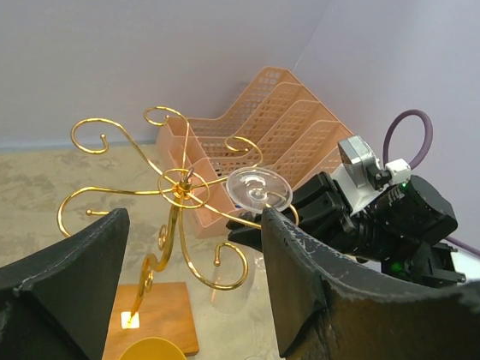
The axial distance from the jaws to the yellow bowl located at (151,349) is 1.3 cm.
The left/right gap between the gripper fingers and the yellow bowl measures 6.3 cm to the left.
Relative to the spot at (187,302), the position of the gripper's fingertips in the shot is higher.
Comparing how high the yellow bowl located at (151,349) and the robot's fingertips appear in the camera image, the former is lower.
